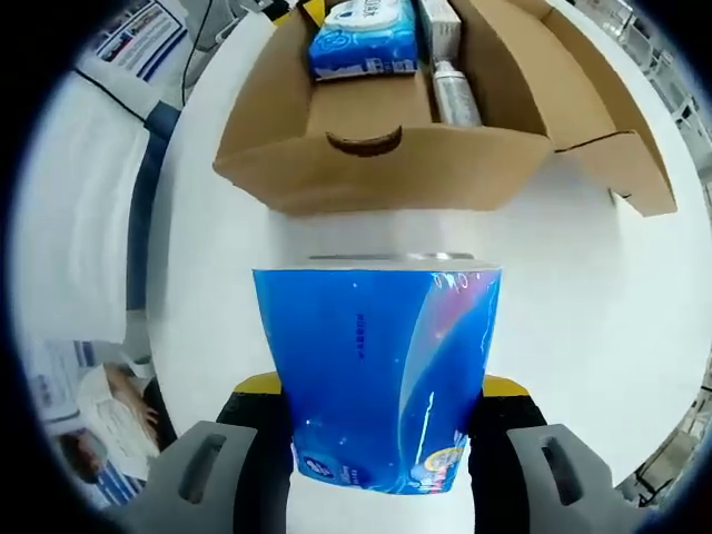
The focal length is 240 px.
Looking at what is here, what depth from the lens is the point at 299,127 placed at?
16.7 centimetres

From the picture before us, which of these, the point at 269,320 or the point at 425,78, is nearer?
the point at 269,320

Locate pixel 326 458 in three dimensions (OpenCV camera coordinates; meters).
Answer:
(-0.020, 0.080, 0.075)

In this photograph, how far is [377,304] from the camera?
0.073 m

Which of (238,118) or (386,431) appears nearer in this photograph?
(386,431)

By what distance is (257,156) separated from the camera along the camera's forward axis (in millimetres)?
83

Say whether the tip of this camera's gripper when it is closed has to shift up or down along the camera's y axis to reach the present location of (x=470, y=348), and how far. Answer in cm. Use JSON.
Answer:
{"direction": "up", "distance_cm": 3.0}

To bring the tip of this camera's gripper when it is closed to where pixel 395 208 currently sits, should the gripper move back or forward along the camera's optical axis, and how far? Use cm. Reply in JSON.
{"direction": "forward", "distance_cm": 3.2}

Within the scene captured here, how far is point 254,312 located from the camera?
0.582 feet

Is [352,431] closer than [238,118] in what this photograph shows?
Yes

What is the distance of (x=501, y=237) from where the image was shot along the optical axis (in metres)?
0.151

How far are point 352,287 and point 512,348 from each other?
0.458ft

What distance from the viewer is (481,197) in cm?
12.9

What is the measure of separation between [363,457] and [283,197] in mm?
141

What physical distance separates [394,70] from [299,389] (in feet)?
0.819

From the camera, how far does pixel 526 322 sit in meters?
0.143

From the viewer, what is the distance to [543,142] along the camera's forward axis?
0.209 feet

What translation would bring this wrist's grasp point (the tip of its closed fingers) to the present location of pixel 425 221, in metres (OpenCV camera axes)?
(0.026, -0.090, 0.032)

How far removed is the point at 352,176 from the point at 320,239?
0.237 ft

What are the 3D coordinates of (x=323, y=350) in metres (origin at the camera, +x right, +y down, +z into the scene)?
(-0.017, 0.027, 0.075)

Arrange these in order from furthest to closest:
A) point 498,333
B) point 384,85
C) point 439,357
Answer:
1. point 384,85
2. point 498,333
3. point 439,357

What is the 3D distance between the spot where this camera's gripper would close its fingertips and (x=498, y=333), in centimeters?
8.2

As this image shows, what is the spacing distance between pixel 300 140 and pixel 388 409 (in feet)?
0.343

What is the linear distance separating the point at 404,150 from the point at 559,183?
16.0 centimetres

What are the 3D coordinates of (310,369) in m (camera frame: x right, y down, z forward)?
(-0.022, 0.035, 0.076)

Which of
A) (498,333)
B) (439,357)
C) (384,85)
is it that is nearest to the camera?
(439,357)

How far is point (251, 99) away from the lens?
0.101 metres
